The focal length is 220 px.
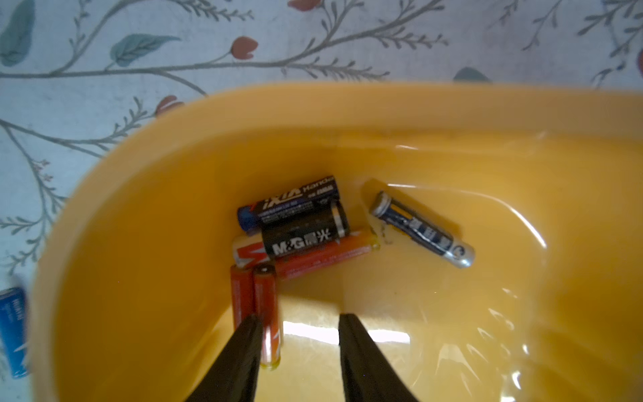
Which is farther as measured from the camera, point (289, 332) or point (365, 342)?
point (289, 332)

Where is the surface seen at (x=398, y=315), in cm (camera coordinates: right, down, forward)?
(3.8, 4.5, 9.3)

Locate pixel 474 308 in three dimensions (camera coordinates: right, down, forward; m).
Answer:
(0.068, 0.042, 0.092)

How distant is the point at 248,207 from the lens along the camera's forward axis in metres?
0.091

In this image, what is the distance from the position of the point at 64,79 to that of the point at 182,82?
55 mm

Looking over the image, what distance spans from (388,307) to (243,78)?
10.7 cm

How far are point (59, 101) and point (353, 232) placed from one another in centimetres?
14.0

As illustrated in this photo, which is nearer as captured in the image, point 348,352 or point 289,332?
point 348,352

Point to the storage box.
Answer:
[138,244]

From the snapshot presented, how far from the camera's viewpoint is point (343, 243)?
8.8 cm

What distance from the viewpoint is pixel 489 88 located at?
85 mm

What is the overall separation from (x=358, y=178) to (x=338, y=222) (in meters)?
0.018

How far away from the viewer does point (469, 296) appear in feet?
0.299

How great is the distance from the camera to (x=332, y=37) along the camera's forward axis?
0.290ft

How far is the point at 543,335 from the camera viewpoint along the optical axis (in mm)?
88

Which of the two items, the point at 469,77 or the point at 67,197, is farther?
the point at 67,197

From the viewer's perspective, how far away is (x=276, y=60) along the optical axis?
9.1cm

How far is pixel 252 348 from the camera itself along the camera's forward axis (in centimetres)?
7.9
